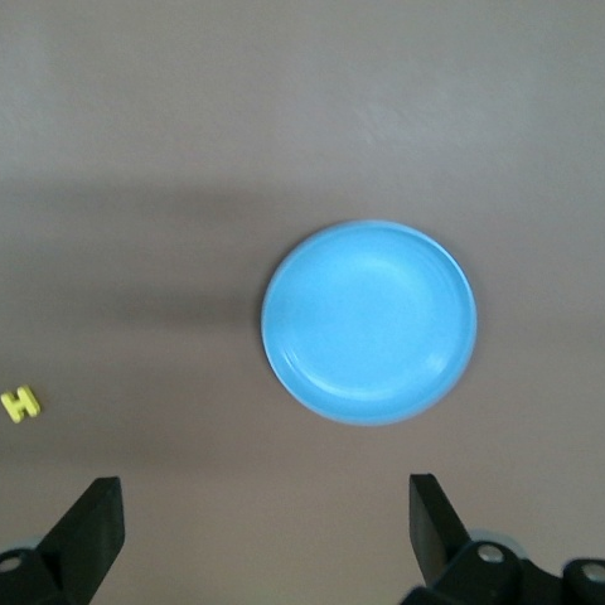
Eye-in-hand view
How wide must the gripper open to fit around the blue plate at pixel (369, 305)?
Around 19.6 cm across.
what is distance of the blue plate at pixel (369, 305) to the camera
Estimated at 46.6 cm.
